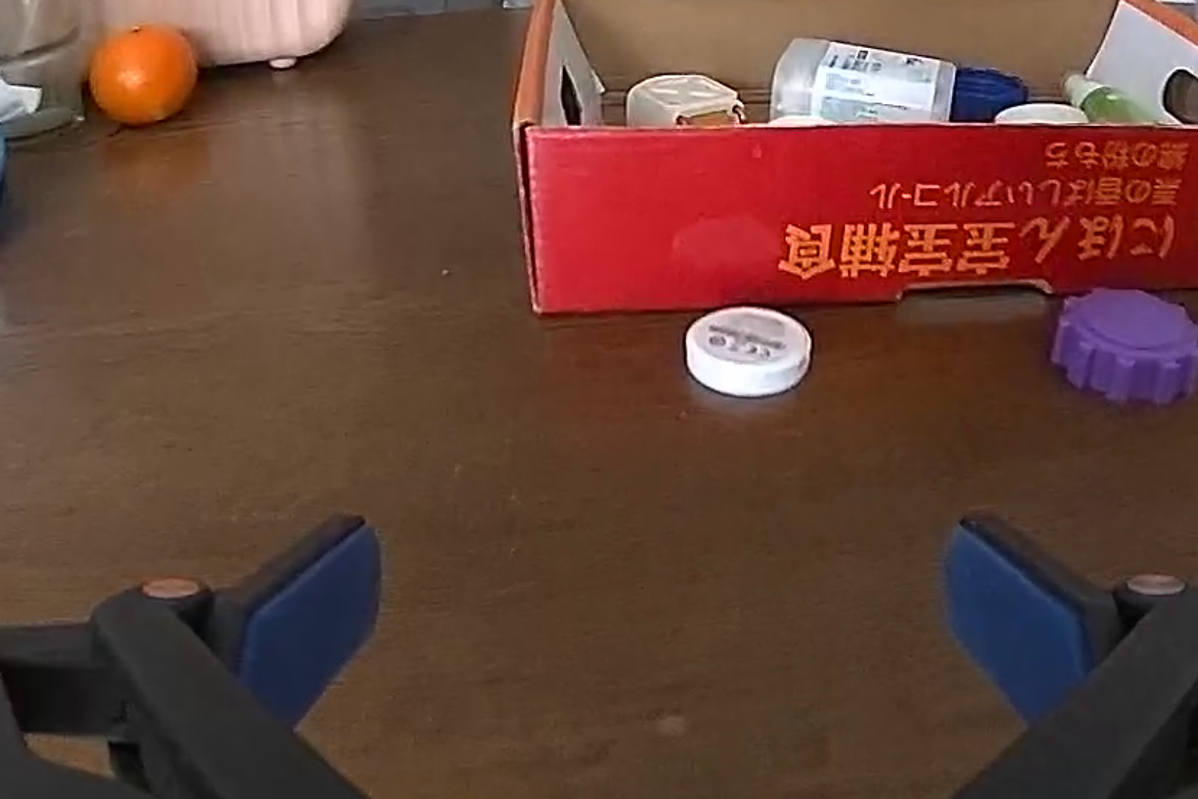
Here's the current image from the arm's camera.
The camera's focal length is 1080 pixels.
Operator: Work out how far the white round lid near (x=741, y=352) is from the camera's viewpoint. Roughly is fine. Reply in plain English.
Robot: 13in from the camera.
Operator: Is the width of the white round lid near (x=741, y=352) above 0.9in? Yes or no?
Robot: Yes
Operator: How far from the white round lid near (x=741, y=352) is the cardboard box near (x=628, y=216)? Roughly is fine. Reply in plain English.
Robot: That's roughly 2in.
